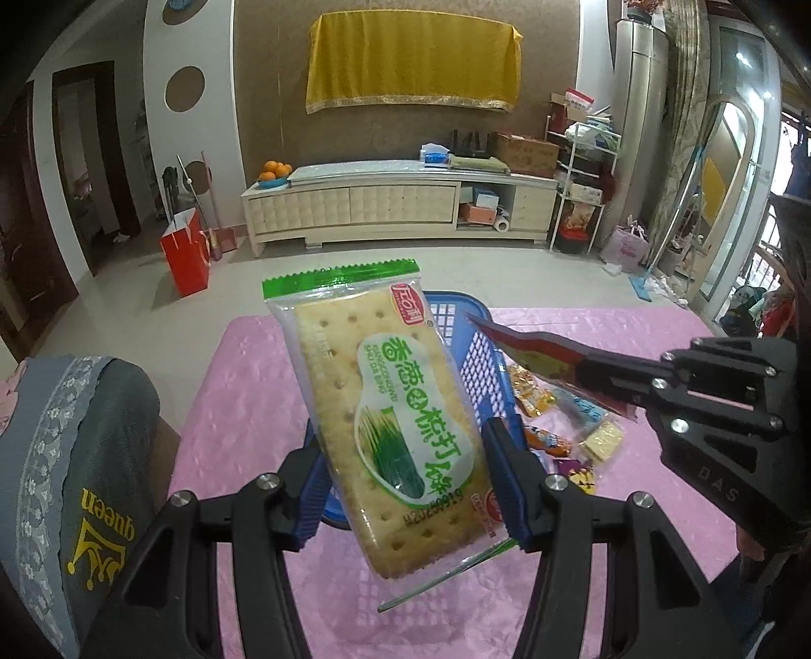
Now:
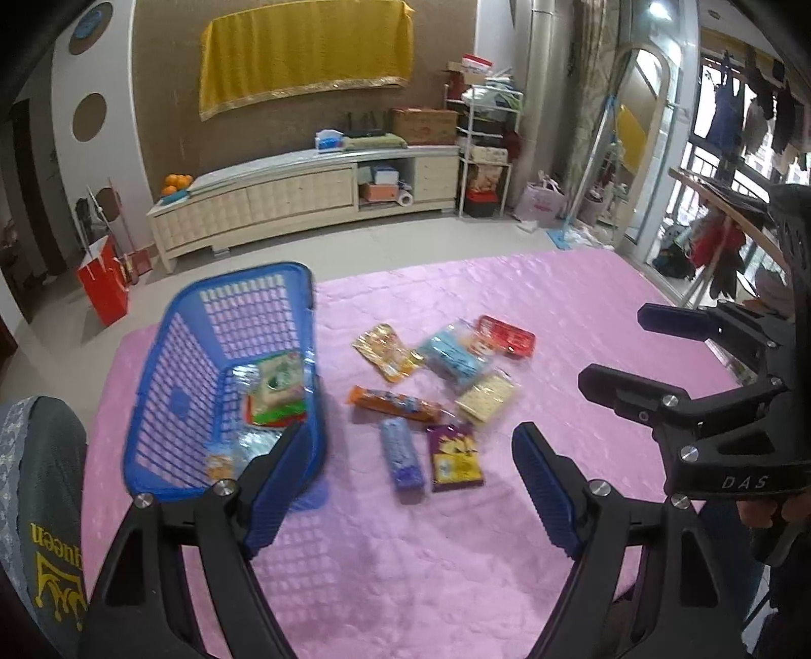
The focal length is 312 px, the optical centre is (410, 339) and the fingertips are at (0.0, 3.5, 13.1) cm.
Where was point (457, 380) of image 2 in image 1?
[584, 423]
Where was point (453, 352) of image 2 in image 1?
[583, 398]
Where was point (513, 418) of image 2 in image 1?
[620, 461]
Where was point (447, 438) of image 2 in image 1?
[574, 471]
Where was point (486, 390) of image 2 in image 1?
[607, 434]
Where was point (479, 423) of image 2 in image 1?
[599, 461]
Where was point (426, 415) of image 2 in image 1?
[561, 450]
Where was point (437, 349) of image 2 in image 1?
[570, 393]
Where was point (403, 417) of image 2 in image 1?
[543, 450]
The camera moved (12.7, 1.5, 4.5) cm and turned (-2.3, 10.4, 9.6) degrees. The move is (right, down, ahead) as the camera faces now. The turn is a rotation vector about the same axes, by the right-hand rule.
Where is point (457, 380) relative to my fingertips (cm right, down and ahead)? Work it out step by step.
Same point in image 1: (584, 423)
Lens distortion: too large to triangulate
Estimated depth ≈ 36.5 cm
Right of the camera = (x − centre x) × depth / focal length = (457 − 410) × 36.5 / 312 = 5.5 cm
Down from the camera = (y − centre y) × depth / focal length = (380 − 339) × 36.5 / 312 = 4.8 cm
Offset = (right, down, depth) − fingertips = (5.5, 4.8, 36.5) − (0.0, 3.5, 13.1) = (5.5, 1.3, 23.4) cm
Would closing now pinch that exact spot? no
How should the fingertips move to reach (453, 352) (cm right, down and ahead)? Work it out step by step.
Same point in image 1: (583, 398)
Lens distortion: too large to triangulate
Estimated depth ≈ 37.9 cm
Right of the camera = (x − centre x) × depth / focal length = (453 − 410) × 37.9 / 312 = 5.2 cm
Down from the camera = (y − centre y) × depth / focal length = (352 − 339) × 37.9 / 312 = 1.6 cm
Offset = (right, down, depth) − fingertips = (5.2, 1.6, 37.9) − (0.0, 3.5, 13.1) = (5.2, -1.9, 24.8) cm
Would closing now pinch that exact spot? no
